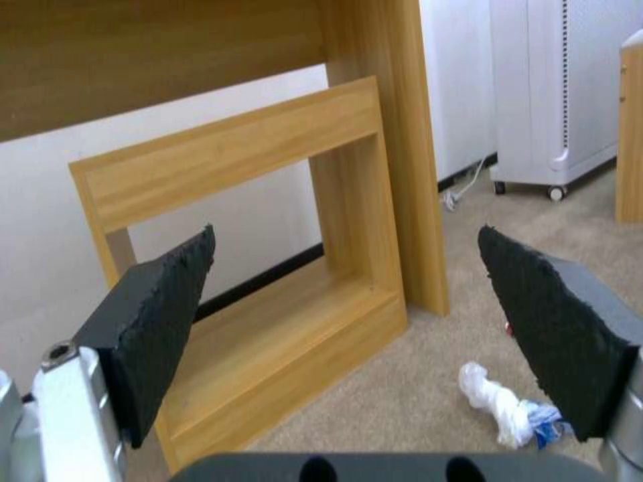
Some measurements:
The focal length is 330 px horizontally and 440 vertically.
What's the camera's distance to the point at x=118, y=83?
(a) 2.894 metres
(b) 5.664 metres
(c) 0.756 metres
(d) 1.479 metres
c

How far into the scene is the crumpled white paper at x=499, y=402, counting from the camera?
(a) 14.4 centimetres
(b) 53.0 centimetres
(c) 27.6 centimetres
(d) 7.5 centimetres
b

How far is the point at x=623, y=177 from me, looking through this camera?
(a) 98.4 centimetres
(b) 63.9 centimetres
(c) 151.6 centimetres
a

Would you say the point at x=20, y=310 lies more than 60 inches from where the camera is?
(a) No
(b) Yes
a

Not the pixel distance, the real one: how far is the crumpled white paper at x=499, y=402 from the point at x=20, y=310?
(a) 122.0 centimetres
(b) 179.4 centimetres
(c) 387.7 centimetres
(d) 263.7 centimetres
a

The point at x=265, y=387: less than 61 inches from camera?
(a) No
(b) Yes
b

